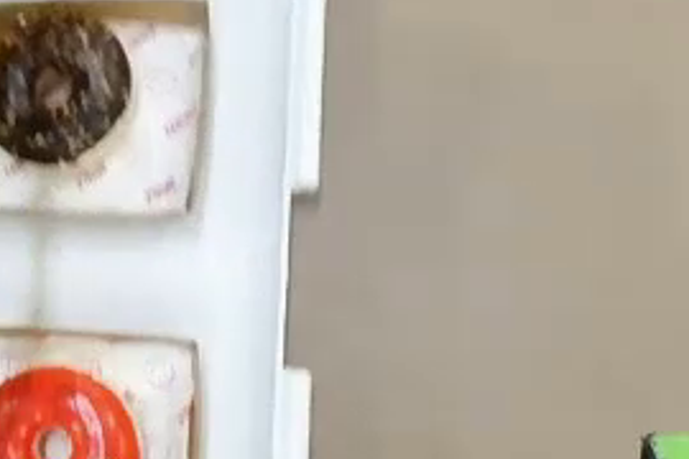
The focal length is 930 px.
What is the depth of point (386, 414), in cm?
49.5
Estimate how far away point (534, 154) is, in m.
0.520
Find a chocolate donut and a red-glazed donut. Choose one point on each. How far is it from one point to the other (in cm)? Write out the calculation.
Chocolate donut: at (59, 72), depth ~ 51.6 cm
Red-glazed donut: at (37, 404), depth ~ 47.8 cm
Gap across the image ~ 18.3 cm
Depth gap = 51.6 - 47.8 = 3.8 cm
Straight-line distance = sqrt(gap across the image**2 + depth gap**2) = sqrt(18.3**2 + 3.8**2) = 18.7 cm
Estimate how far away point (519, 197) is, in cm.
51.5
